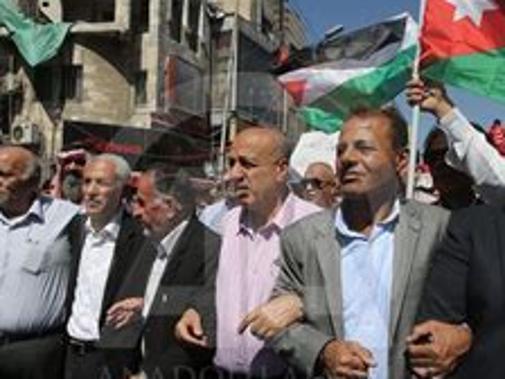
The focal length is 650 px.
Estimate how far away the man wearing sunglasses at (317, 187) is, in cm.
486.7
